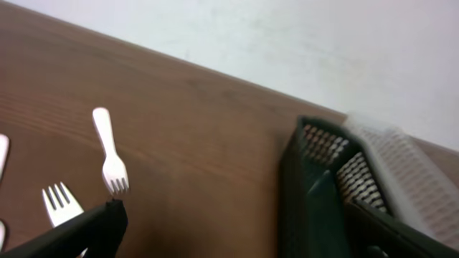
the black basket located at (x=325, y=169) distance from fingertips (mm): 377
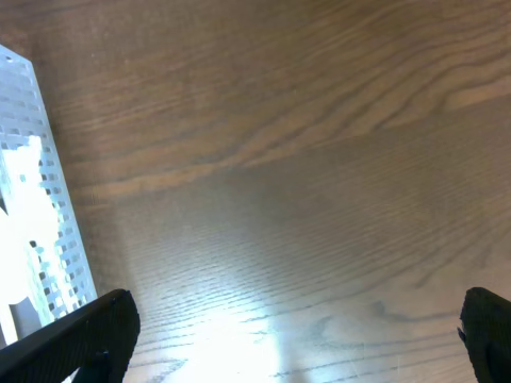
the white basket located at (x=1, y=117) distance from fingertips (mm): 317
